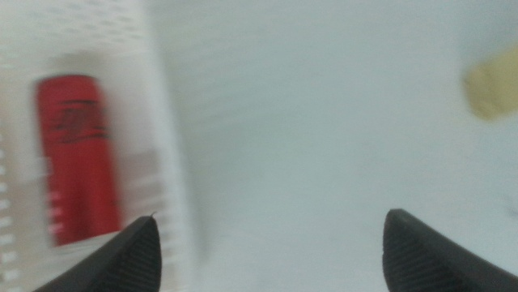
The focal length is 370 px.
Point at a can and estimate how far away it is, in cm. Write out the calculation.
Position in the image: (77, 158)
Opposite edges: (68, 75), (88, 238)
Span in pixels = sqrt((88 - 68)^2 + (238 - 75)^2) = 164 px
Real span ≈ 14.2 cm
Depth = focal length * real span / span in pixels = 370 * 14.2 / 164 = 32.0 cm
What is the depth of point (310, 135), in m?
0.374
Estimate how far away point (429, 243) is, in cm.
9.1
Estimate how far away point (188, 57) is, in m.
0.379
